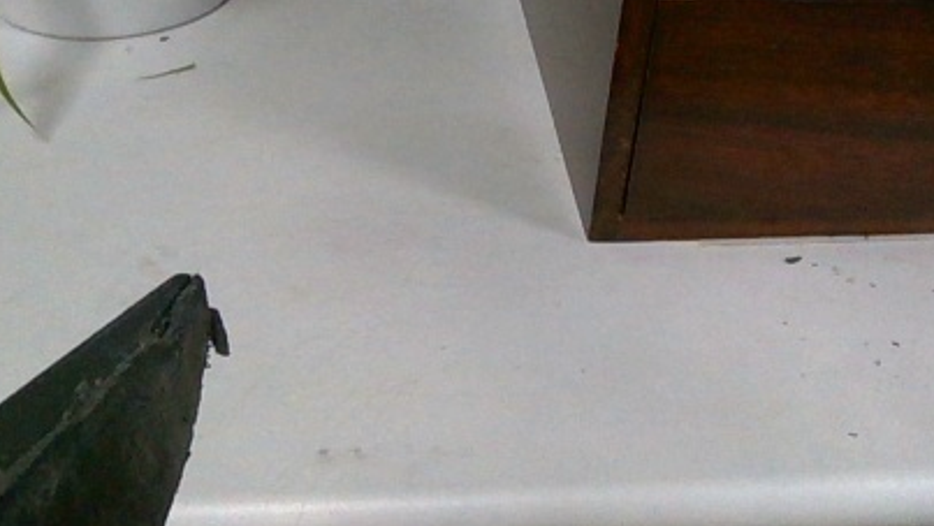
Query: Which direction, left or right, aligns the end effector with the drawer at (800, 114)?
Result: right
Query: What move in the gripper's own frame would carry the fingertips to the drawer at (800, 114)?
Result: 10.8 centimeters right, then 10.0 centimeters down, then 23.5 centimeters forward
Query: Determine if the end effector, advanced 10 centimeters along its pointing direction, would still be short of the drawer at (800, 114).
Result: Yes
